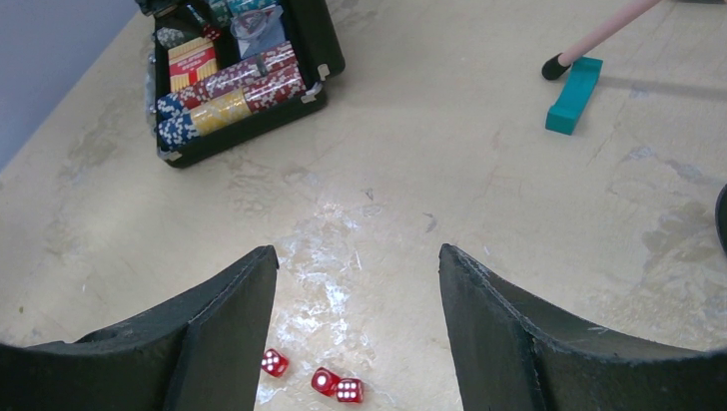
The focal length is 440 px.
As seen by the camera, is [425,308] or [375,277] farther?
[375,277]

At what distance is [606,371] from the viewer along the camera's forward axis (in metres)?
0.051

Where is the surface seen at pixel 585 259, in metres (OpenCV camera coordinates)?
(0.179, 0.044, 0.350)

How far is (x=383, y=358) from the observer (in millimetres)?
355

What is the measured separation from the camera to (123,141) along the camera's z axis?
0.580 m

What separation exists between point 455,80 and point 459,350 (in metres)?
0.403

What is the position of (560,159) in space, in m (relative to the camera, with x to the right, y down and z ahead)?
(0.181, -0.043, 0.397)

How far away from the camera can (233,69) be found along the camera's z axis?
514 millimetres

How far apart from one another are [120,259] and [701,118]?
1.959 ft

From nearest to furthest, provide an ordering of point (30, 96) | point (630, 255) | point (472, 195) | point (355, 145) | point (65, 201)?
point (630, 255)
point (472, 195)
point (355, 145)
point (65, 201)
point (30, 96)

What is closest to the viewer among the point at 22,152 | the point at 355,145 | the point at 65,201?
the point at 355,145

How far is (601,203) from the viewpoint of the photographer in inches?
14.48

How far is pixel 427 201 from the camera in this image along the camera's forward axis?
0.413 m

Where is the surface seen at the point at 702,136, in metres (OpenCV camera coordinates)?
(0.292, -0.060, 0.372)

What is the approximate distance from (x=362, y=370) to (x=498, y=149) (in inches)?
9.44

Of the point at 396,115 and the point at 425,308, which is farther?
the point at 396,115

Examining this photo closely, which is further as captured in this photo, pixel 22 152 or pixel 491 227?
pixel 22 152

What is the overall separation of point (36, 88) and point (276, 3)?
42.6 cm

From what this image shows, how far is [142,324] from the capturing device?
0.262 feet

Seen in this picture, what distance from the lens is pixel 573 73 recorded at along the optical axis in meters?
0.417

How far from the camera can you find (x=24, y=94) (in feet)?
2.183

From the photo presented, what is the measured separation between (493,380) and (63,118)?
75.4cm

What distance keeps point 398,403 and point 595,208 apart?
0.749 feet
